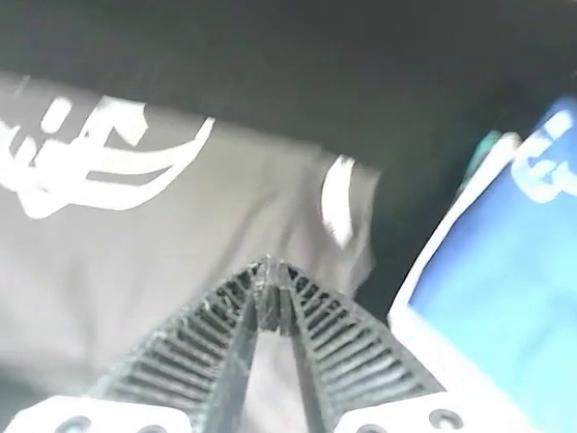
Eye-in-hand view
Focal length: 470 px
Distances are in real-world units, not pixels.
Query: Next, the distance between the spot at pixel x=163, y=179 and the spot at pixel x=574, y=323. Roughly is fine. Use a full sentence.
Result: The spot at pixel x=574, y=323 lies at a distance from the spot at pixel x=163, y=179 of about 255 millimetres.
Query: which one is more distant the spot at pixel x=442, y=340 or the spot at pixel x=90, y=147
Use a full sentence.
Result: Between the spot at pixel x=442, y=340 and the spot at pixel x=90, y=147, the one lying at greater depth is the spot at pixel x=90, y=147.
Query: Is the gap between the camera and the spot at pixel x=574, y=323 smaller than 180 millimetres?
Result: no
